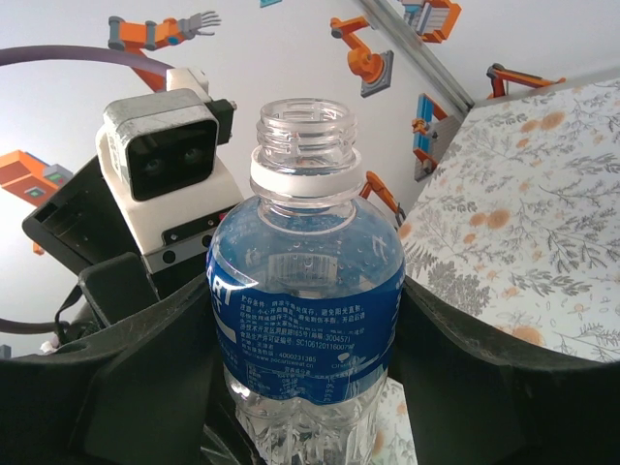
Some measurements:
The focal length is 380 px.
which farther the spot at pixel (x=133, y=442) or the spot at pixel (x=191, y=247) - the spot at pixel (x=191, y=247)
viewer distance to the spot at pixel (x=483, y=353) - 7.2 cm
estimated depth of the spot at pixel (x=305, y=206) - 11.0 cm
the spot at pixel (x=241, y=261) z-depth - 11.0 cm
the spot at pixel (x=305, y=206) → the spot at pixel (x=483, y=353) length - 6.0 cm
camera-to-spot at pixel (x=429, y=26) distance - 78.6 cm
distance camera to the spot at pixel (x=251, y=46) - 71.6 cm
